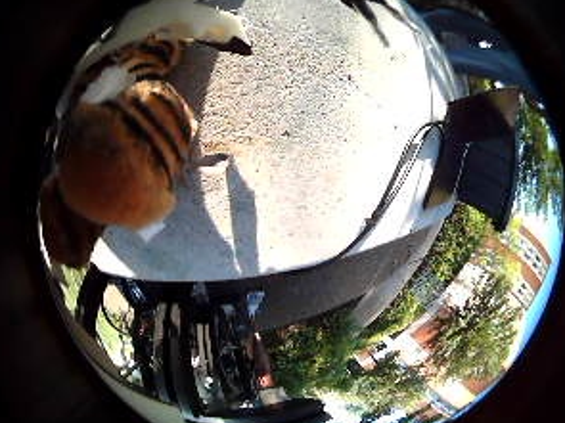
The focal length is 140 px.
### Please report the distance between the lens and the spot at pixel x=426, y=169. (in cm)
17.9 centimetres

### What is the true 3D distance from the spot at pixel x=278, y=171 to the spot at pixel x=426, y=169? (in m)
0.280 metres

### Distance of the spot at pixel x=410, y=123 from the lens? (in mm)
119 millimetres

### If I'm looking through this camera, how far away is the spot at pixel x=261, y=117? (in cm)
8.4 centimetres

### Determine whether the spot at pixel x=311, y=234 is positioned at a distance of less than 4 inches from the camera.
no

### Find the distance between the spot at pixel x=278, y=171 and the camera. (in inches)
4.2 inches

